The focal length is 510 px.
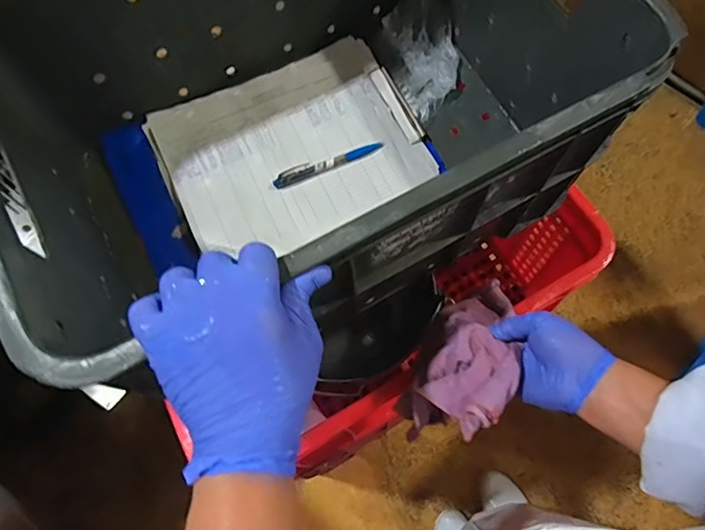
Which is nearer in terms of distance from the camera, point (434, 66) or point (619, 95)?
point (619, 95)

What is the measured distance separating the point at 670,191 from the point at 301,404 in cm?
142.8

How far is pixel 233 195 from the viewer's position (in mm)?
584

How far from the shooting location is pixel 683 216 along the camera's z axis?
131.5cm

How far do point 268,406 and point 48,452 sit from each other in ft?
3.50

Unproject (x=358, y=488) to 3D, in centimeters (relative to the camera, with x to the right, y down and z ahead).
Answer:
(1.7, 49.6, 113.3)

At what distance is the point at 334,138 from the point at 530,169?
261 millimetres

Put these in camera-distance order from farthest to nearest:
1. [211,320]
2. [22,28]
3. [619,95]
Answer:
[22,28], [619,95], [211,320]

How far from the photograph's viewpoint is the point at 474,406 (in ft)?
1.34

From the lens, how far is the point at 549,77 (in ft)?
1.73

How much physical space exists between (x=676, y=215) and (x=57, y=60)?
1.42m

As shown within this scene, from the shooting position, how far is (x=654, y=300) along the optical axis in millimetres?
1167

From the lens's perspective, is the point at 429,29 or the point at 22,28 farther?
the point at 429,29

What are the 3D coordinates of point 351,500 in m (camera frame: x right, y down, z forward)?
(0.000, 0.519, 1.127)

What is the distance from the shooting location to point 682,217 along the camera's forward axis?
1.31 m

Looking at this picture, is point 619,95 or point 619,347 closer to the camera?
point 619,95

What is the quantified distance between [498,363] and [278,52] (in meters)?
0.45

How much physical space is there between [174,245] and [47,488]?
844 mm

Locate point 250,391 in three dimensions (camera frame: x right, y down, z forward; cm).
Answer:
(-5.4, 6.8, 27.8)

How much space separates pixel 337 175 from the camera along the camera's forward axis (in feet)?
1.94

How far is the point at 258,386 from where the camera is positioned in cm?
28.0

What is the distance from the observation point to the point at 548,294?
54.6cm

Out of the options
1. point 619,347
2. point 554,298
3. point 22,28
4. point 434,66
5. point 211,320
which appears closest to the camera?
point 211,320
